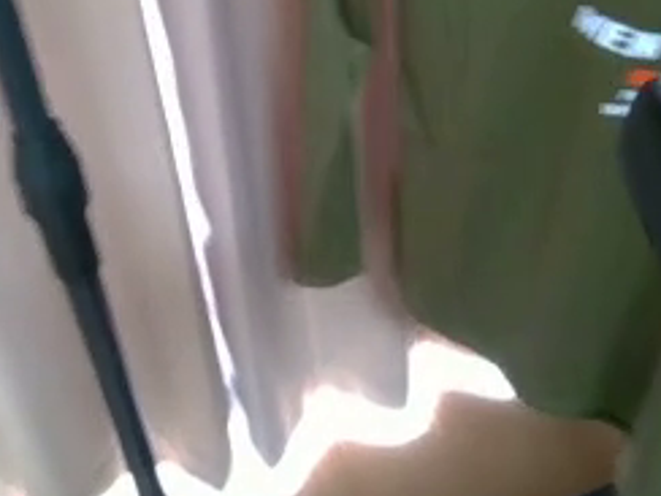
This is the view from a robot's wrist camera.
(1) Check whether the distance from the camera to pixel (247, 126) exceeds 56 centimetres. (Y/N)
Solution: Y
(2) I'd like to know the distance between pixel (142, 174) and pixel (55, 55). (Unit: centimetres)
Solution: 13.7 centimetres
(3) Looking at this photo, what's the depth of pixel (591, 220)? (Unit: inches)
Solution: 20.4 inches
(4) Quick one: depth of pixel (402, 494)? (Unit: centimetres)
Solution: 106.5 centimetres
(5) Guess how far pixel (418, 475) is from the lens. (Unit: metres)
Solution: 1.079 metres
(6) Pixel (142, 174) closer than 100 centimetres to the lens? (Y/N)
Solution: Y
